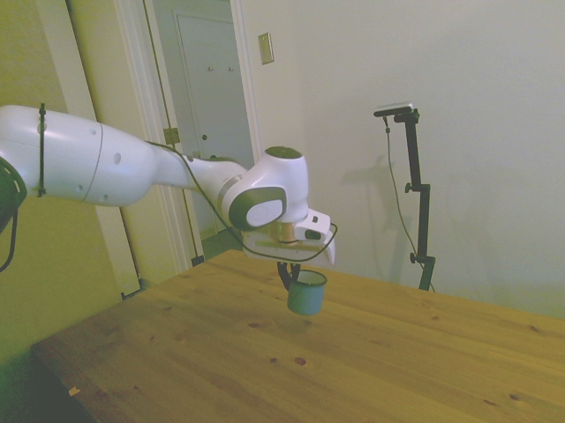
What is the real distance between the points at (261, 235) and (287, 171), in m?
0.177
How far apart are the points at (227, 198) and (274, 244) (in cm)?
18.6
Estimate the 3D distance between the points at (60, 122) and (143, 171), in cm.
10.8
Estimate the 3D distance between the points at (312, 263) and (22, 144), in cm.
53.0
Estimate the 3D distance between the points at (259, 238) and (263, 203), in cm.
16.0
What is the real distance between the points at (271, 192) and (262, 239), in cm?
16.5
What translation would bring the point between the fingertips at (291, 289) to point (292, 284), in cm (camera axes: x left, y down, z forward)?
-0.1, -1.8, -2.6
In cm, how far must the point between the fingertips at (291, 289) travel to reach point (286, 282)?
3.5
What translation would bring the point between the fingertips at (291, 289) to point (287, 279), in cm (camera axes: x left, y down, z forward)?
1.1, -2.8, -2.9
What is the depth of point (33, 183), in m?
0.400
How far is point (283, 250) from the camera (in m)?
0.740
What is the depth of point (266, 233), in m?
0.728
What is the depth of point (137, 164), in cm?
46.4
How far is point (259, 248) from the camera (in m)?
0.754
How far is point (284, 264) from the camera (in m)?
0.770
